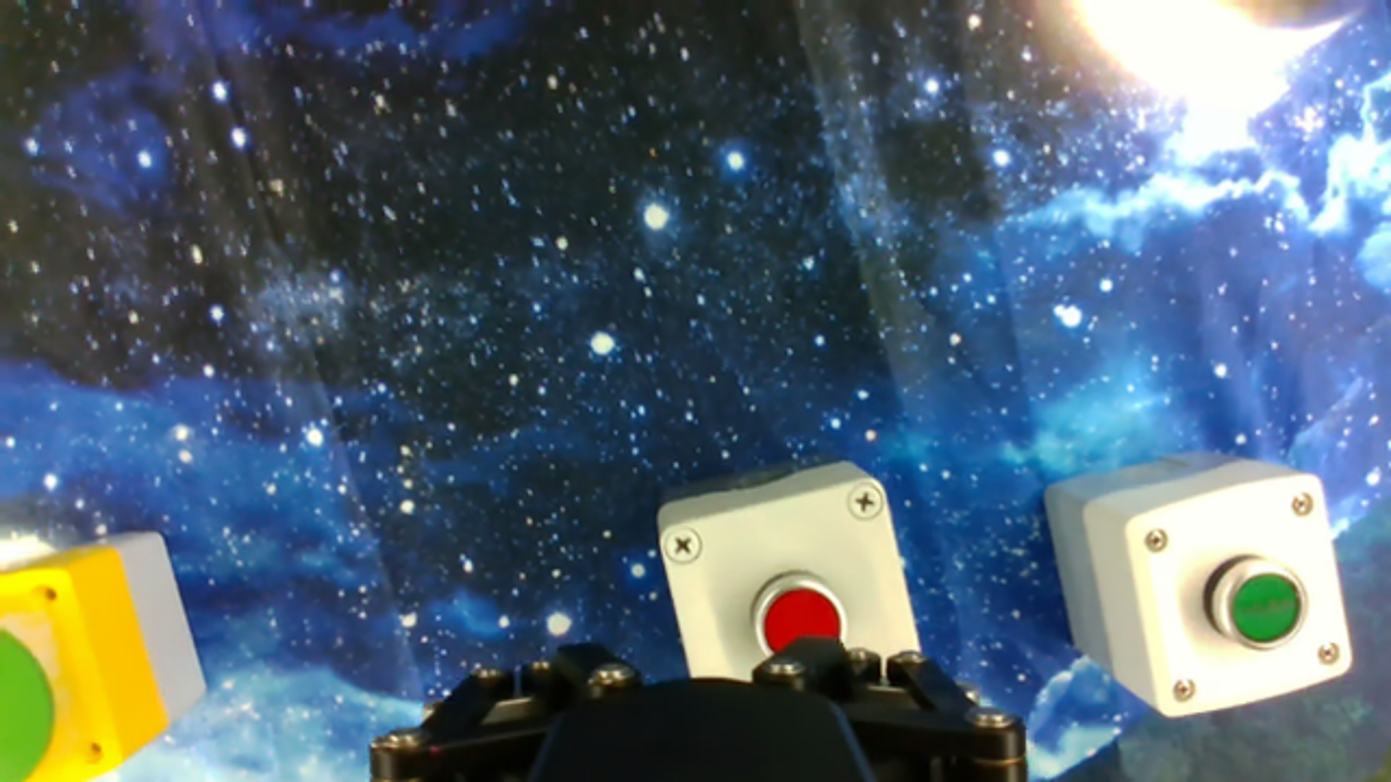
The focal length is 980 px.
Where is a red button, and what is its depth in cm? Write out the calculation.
Location: (798, 615)
Opposite edges: (764, 626), (836, 608)
Apparent size = √((836 − 764)² + (626 − 608)²) = 74 px
Physical size ≈ 2.3 cm
Distance = focal length × physical size / apparent size = 980 × 2.3 / 74 = 30.5 cm
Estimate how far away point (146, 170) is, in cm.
37.4
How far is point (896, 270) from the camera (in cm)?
39.3
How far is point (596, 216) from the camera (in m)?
0.39
